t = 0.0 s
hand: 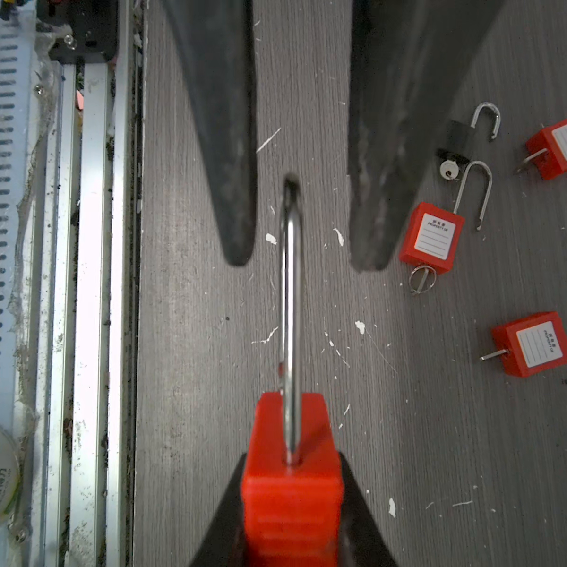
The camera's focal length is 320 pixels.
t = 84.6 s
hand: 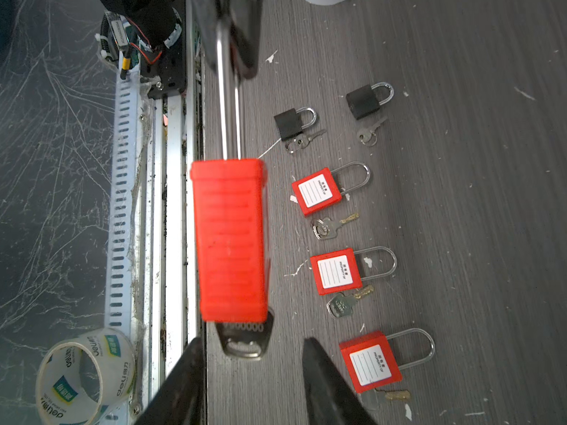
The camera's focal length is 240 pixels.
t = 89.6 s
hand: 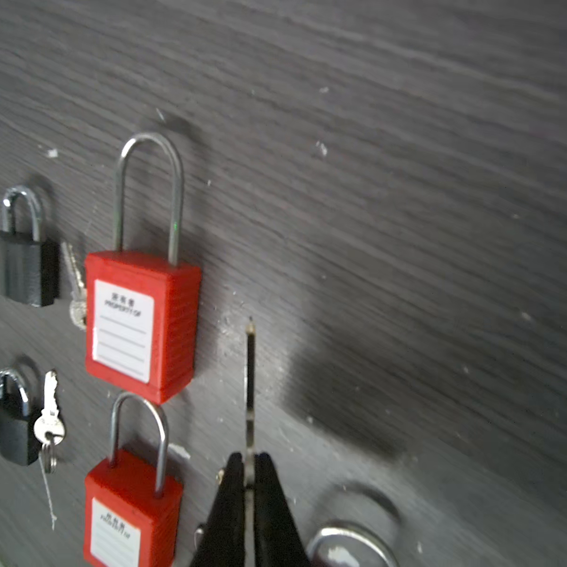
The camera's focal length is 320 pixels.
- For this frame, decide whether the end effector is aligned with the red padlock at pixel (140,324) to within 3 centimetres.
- No.
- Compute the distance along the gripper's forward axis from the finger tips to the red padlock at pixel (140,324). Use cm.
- 3.4 centimetres.
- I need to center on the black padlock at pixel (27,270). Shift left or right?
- Left.
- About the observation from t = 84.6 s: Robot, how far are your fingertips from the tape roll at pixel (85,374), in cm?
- 33.1 centimetres.
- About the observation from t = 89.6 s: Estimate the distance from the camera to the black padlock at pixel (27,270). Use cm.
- 14.6 centimetres.
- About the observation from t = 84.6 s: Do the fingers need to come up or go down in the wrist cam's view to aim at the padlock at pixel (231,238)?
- Up.
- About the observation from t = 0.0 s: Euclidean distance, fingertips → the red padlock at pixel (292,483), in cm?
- 3.3 centimetres.
